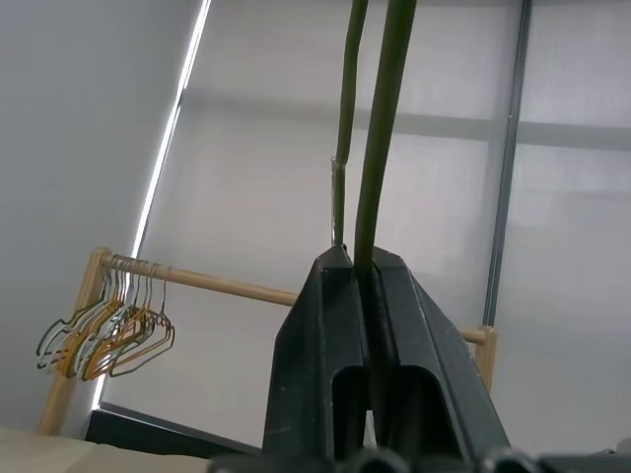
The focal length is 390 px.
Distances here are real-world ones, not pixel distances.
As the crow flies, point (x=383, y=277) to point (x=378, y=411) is 2.5 centimeters.
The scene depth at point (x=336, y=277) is 7.7 centimeters.
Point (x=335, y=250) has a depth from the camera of 8.6 centimeters.
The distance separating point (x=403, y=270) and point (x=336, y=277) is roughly 1.4 centimeters.
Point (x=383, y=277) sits 7.7 centimeters from the camera.
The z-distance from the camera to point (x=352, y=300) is 7.2 centimeters.
